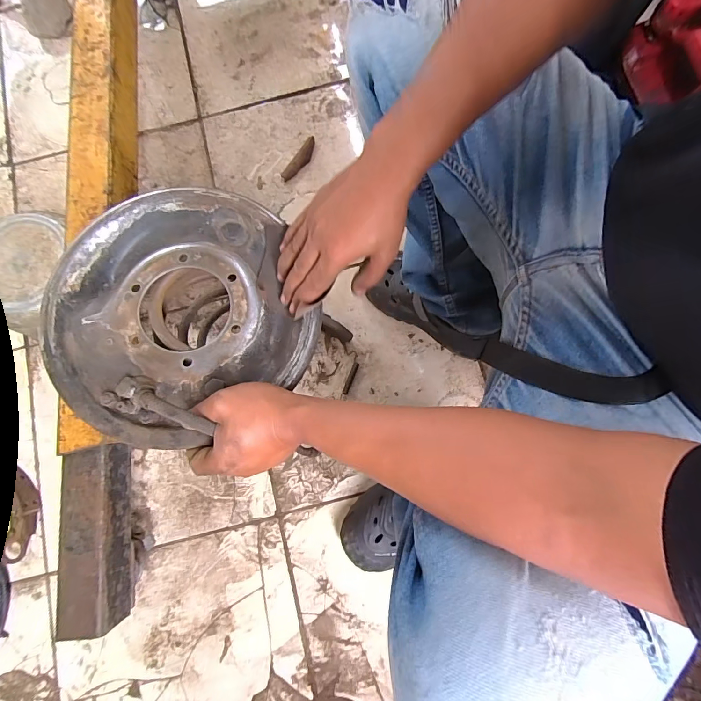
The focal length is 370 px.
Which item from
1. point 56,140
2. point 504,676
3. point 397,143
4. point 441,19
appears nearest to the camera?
point 504,676

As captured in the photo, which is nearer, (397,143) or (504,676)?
(504,676)

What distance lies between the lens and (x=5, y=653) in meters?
0.593

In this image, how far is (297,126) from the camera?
767 mm

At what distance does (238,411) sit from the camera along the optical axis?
12.38 inches

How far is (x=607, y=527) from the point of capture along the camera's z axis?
176mm

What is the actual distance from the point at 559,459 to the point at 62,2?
1.201 m

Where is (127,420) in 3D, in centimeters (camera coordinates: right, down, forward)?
(-20.7, 6.5, 34.7)

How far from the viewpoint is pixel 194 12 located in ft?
2.661

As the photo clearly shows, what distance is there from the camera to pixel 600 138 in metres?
0.332

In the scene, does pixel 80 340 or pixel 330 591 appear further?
pixel 330 591

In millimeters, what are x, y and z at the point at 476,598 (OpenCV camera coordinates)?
(69, 137, 206)

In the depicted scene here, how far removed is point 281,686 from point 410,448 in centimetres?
59.0

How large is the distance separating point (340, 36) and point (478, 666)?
3.336 feet

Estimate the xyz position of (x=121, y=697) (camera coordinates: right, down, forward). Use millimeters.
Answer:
(-357, 542, 583)

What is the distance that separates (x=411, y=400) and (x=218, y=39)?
2.835 ft

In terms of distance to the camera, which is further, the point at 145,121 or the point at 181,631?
the point at 145,121

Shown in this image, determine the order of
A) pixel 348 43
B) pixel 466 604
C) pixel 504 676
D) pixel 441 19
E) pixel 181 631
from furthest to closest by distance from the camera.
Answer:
1. pixel 181 631
2. pixel 348 43
3. pixel 441 19
4. pixel 466 604
5. pixel 504 676

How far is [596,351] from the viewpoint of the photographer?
30.4 cm

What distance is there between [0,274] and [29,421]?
0.846ft

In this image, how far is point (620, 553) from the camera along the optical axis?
0.170m

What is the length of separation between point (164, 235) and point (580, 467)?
0.432 meters

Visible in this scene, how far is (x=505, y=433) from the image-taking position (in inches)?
9.06
